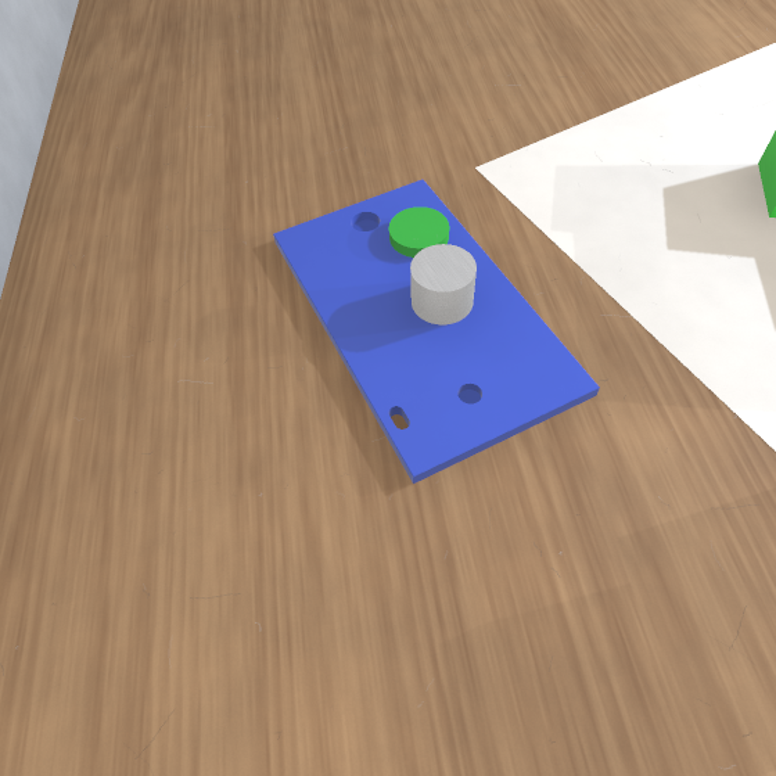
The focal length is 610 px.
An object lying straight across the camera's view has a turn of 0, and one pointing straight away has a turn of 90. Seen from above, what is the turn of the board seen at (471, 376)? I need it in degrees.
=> 64
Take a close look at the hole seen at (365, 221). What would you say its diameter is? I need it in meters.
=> 0.02
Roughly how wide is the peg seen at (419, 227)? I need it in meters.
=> 0.04
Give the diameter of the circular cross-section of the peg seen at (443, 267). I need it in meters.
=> 0.04
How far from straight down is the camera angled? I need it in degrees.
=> 34
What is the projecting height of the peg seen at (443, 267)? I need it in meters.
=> 0.03
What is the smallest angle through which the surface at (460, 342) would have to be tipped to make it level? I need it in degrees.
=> 0
